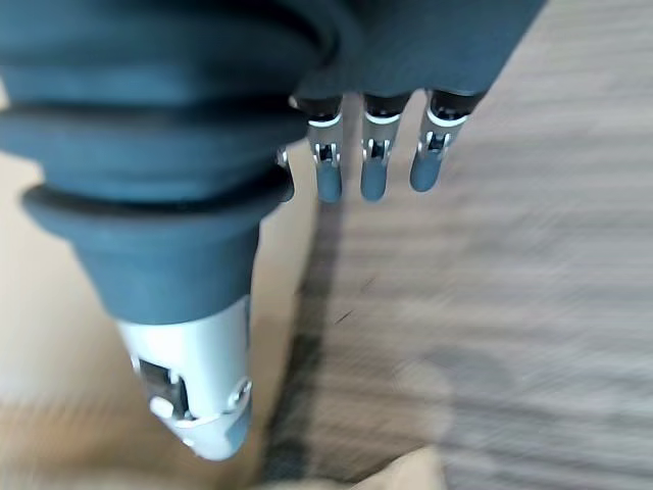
Q1. Tell me the distance from the camera to the spot at pixel (375, 291). Round it.
A1. ~20 inches

Q2. How far into the scene is the spot at pixel (540, 373), counting from the camera? Round it.
A2. ~16 inches

Q3. What's the range from the camera to the spot at pixel (612, 368)? Round it.
A3. ~15 inches

Q4. When you look at this photo, can you tell me which of the two, the spot at pixel (338, 52) or the spot at pixel (559, 315), is positioned farther away from the camera that took it?
A4. The spot at pixel (559, 315)

Q5. Ranking the spot at pixel (464, 374) and the spot at pixel (221, 180) by distance from the camera, which comes out farther?
A5. The spot at pixel (464, 374)

Q6. what is distance between the spot at pixel (612, 368) and the spot at pixel (540, 373)
Round it.
A6. ~3 inches

